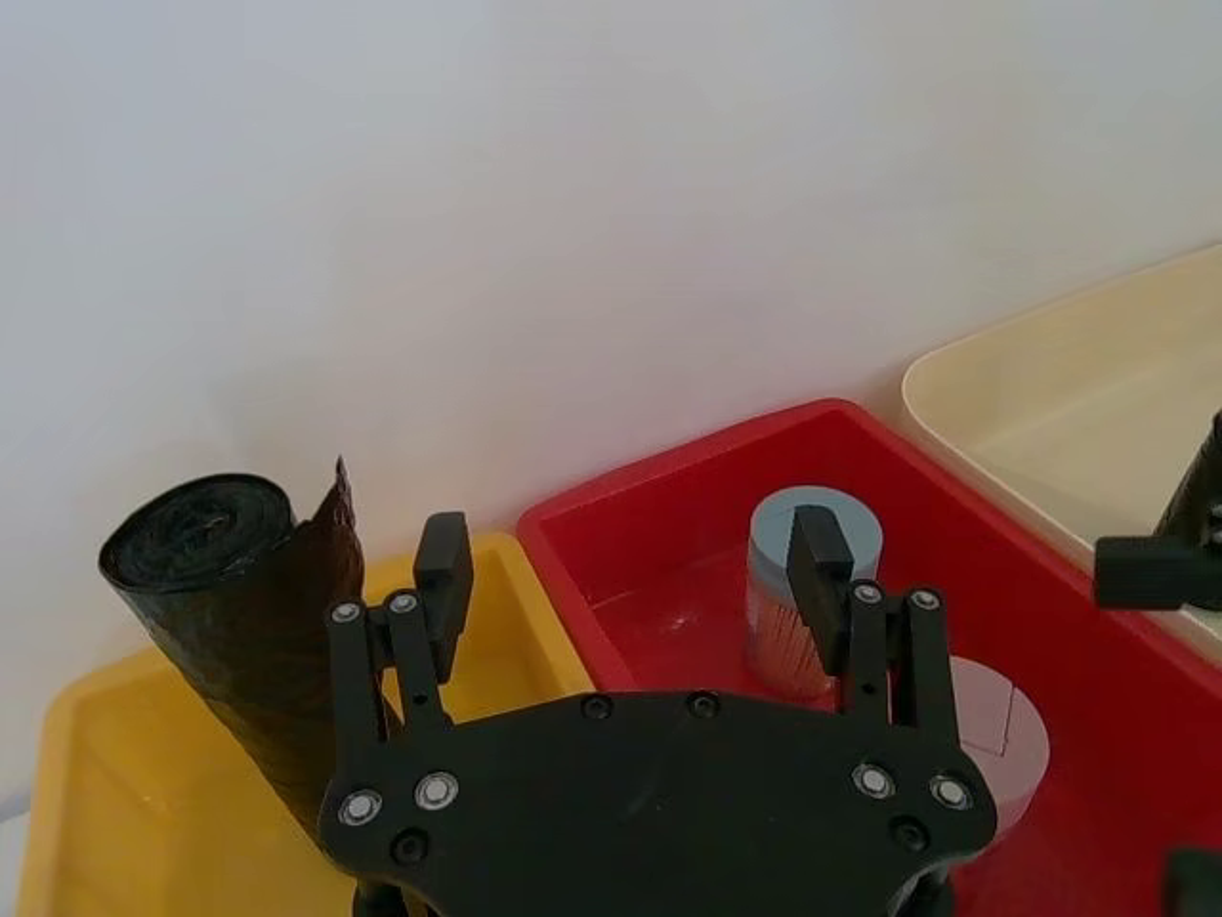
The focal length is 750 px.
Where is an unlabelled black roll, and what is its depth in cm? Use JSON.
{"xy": [231, 583], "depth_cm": 17.9}
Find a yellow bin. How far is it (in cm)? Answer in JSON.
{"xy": [155, 820], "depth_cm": 29.6}
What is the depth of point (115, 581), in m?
0.181
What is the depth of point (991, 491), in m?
0.313
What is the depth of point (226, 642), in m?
0.188
